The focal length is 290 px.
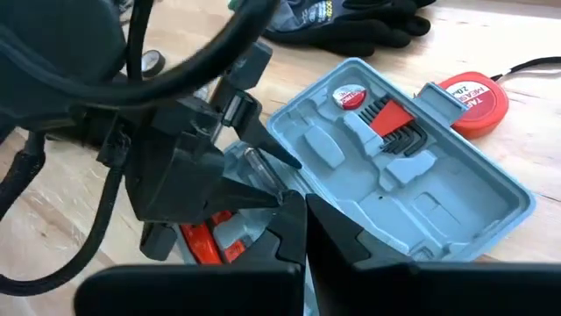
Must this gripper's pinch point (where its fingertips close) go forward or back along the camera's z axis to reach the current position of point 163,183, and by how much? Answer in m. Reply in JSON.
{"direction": "forward", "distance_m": 0.043}

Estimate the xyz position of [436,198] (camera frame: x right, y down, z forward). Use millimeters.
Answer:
(131, 34, 238)

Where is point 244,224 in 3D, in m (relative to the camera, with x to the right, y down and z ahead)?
(-0.036, 0.061, 0.267)

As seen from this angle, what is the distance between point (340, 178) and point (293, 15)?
0.736ft

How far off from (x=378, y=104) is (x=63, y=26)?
245mm

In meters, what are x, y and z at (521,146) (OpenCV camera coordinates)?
(0.205, -0.011, 0.239)

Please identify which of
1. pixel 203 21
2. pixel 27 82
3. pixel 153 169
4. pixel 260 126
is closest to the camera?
pixel 27 82

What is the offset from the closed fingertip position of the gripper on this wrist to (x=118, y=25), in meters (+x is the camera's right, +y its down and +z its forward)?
(-0.080, -0.075, 0.010)

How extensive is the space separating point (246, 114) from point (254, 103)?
0.036 feet

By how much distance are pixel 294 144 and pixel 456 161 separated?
148 millimetres

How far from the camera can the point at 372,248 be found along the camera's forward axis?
0.209ft

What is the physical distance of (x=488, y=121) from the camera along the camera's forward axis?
237 millimetres

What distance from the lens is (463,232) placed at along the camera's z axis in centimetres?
22.3

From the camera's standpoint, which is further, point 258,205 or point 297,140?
point 297,140

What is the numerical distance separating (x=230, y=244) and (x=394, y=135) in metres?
0.18

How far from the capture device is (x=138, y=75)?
0.456ft

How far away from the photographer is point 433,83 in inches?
9.82

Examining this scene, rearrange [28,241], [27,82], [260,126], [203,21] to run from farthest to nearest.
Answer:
[203,21] > [28,241] > [260,126] > [27,82]

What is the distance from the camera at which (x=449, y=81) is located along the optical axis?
0.26 m

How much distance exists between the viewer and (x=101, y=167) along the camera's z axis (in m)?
0.37

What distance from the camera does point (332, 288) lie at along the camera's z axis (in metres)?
0.07

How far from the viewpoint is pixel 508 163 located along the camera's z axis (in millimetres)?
237

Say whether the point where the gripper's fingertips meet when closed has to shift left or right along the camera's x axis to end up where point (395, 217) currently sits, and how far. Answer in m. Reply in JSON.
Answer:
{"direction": "right", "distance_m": 0.087}

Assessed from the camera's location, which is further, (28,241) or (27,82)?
(28,241)

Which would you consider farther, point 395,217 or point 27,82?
point 395,217

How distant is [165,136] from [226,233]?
0.444ft

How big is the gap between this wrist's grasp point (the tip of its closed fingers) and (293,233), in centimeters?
3.9
